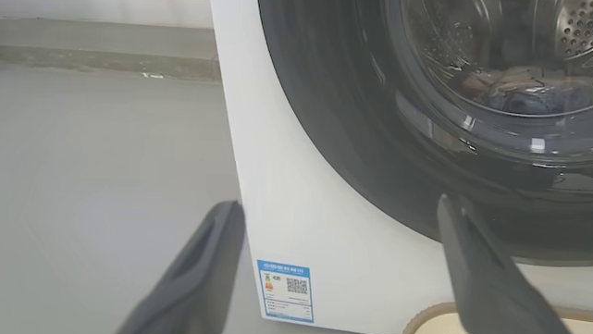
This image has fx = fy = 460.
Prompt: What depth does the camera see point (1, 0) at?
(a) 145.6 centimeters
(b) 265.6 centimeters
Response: a

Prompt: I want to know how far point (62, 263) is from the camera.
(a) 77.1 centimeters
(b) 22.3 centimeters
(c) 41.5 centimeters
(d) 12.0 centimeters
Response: a

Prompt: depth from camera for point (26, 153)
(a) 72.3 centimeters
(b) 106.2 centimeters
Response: b

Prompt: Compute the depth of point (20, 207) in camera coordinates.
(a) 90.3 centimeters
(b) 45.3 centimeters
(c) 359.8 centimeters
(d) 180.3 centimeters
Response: a

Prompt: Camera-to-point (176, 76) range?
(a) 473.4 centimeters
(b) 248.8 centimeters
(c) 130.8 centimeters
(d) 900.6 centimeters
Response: c

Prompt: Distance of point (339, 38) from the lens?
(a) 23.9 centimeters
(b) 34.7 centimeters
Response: b

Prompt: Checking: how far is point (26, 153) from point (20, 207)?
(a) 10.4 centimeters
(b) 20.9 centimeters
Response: b

